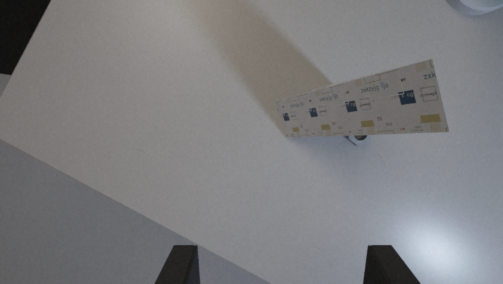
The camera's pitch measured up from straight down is 7 deg.
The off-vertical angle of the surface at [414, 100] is 20 deg.
